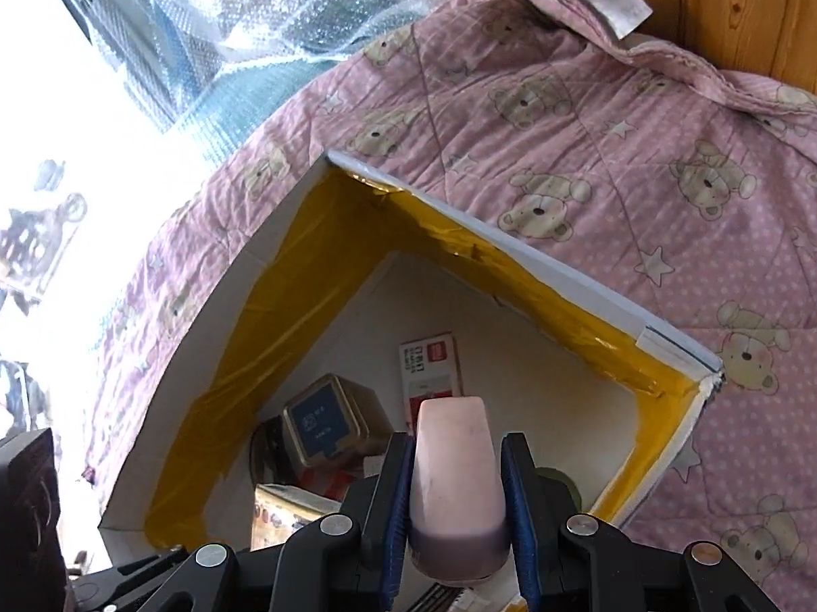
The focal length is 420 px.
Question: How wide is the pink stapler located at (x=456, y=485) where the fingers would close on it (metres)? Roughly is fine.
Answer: Around 0.02 metres across.

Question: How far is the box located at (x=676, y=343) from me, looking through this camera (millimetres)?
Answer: Around 132 millimetres.

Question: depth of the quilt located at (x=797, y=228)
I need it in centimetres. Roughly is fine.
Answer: 22 centimetres.

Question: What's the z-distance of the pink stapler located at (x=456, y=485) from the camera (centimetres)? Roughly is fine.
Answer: Close to 10 centimetres.

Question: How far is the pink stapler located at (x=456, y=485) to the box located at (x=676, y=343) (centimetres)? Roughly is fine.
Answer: My estimate is 9 centimetres.

